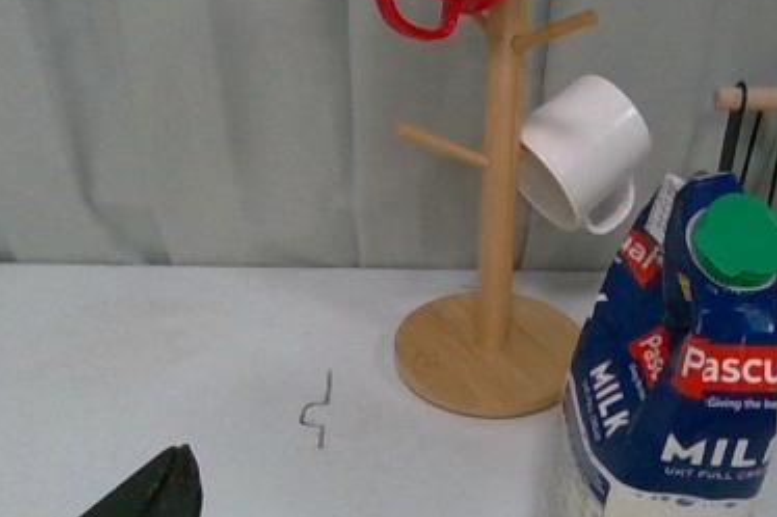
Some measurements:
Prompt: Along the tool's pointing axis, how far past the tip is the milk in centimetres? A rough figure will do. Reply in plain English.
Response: Something like 14 centimetres.

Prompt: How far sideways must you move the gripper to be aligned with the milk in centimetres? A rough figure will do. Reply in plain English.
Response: 7 centimetres right, more or less.

